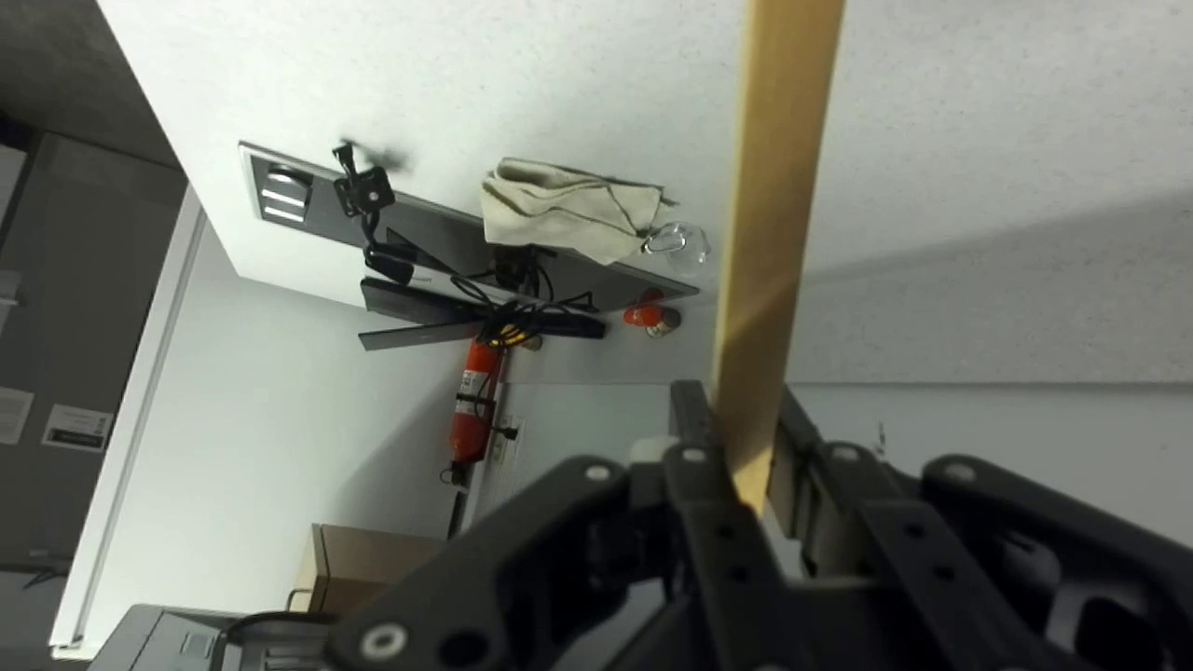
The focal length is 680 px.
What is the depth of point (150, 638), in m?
0.92
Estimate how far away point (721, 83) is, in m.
0.37
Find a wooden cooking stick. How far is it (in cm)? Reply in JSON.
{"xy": [793, 29], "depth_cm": 10.8}
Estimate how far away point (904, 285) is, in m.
0.58
